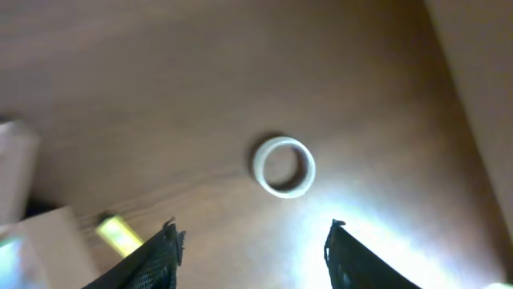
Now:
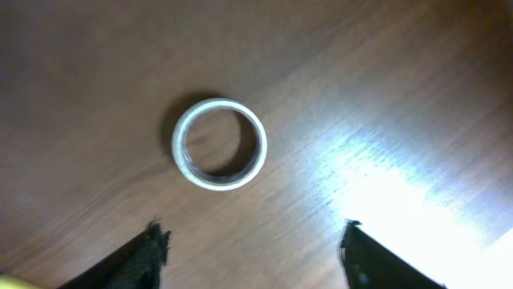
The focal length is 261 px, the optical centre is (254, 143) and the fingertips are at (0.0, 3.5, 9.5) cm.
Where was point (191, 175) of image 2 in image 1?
[264, 184]
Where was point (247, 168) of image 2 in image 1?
[299, 186]
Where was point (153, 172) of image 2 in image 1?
[231, 175]
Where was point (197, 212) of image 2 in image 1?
[256, 210]
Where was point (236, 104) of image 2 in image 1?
[302, 143]
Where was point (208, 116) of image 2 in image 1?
[282, 149]
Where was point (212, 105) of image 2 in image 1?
[286, 142]
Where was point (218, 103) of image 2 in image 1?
[290, 141]
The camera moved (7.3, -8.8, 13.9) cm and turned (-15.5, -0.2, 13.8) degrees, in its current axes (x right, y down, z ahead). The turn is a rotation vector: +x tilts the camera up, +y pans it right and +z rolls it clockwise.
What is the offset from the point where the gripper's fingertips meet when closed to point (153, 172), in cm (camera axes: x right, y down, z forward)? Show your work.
Same point in image 1: (231, 175)
Lens distortion: small
With the camera's turn undone = (231, 175) rotated by (15.5, 0.2, -13.8) degrees = (232, 109)
Parallax in x = 232 - 153 = 79 px
Pixels from centre = 232 - 254 = -22 px
Depth = (focal length * move right - pixels from centre * move ahead) / parallax = (261 * 7.3 - (-22) * 13.9) / 79 = (1905.3 - (-305.8)) / 79 = 2211.1 / 79 = 28.0 cm
Right of the camera = (x - centre x) * depth / focal length = (153 - 254) * 28.0 / 261 = -10.8 cm
Down from the camera = (y - centre y) * depth / focal length = (172 - 143) * 28.0 / 261 = 3.1 cm
From the fingertips = (right, down, depth) - fingertips = (-10.8, 3.1, 28.0) - (0.0, 3.5, 9.5) = (-10.8, -0.4, 18.5) cm
Would the fingertips close on that exact spot? no
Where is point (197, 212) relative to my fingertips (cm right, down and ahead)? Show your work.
Same point in image 1: (256, 210)
Lens distortion: small
With the camera's turn undone = (256, 210) rotated by (15.5, 0.2, -13.8) degrees = (264, 136)
Parallax in y = 136 - 212 = -76 px
Pixels from centre = 136 - 143 = -7 px
Depth = (focal length * move down - pixels from centre * move ahead) / parallax = (261 * (-8.8) - (-7) * 13.9) / (-76) = (-2296.8 - (-97.3)) / (-76) = -2199.5 / (-76) = 28.9 cm
Right of the camera = (x - centre x) * depth / focal length = (197 - 254) * 28.9 / 261 = -6.3 cm
Down from the camera = (y - centre y) * depth / focal length = (212 - 143) * 28.9 / 261 = 7.6 cm
From the fingertips = (right, down, depth) - fingertips = (-6.3, 7.6, 28.9) - (0.0, 3.5, 9.5) = (-6.3, 4.1, 19.4) cm
Would the fingertips close on that exact spot? no
